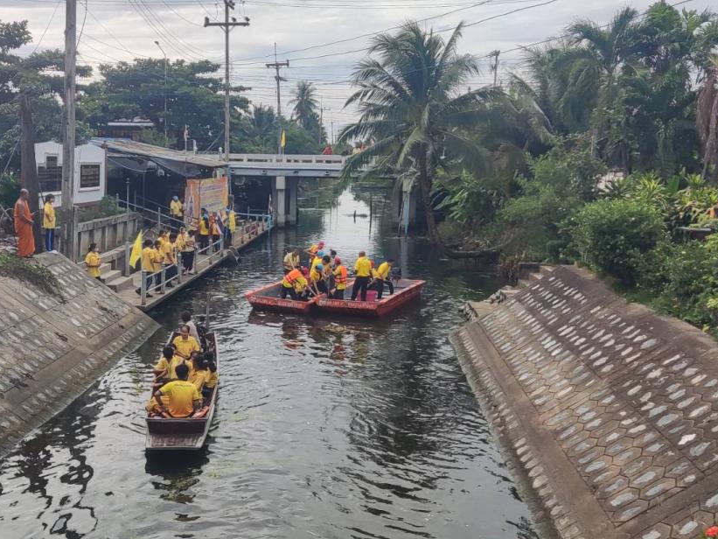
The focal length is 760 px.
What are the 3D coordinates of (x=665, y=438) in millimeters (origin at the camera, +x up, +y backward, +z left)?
(-2226, -10304, -4006)

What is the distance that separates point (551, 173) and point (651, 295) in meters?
13.7

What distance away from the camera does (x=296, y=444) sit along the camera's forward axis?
13.3 meters

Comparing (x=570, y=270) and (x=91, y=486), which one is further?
(x=570, y=270)

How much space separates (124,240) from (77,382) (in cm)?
1907

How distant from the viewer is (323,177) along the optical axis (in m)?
48.9

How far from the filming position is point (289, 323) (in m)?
23.0

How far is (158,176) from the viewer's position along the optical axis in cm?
3991

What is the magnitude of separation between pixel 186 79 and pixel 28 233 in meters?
44.6

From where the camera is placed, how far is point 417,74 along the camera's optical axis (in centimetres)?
3554

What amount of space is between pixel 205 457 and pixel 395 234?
124ft

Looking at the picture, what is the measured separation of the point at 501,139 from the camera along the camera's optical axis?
3746 cm

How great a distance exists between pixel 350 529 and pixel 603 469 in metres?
3.52

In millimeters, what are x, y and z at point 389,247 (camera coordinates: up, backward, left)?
(1260, -43469, -1698)

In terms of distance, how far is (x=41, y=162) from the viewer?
30.7m

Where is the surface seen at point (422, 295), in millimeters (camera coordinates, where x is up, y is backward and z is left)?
(-969, -28599, -2351)

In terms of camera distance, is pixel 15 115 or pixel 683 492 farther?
pixel 15 115

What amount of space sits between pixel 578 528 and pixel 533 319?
32.1ft

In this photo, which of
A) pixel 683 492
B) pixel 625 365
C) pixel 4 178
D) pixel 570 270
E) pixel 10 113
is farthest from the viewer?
pixel 10 113

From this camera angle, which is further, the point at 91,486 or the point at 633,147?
the point at 633,147

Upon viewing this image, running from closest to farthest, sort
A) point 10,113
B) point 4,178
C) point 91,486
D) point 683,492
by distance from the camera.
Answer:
point 683,492 < point 91,486 < point 4,178 < point 10,113

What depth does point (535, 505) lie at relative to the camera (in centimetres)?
1115

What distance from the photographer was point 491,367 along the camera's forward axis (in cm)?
1779
